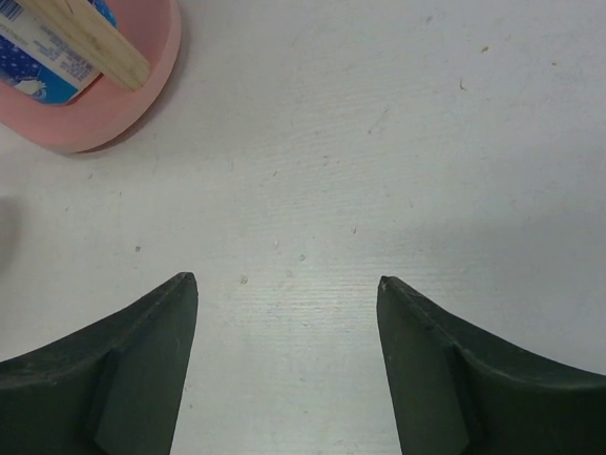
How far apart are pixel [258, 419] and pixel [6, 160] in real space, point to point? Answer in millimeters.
337mm
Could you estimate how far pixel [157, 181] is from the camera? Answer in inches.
14in
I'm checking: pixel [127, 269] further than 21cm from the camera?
Yes
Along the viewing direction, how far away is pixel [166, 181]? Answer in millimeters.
352mm
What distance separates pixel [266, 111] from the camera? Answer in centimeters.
34cm
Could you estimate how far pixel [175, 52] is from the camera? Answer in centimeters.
36cm
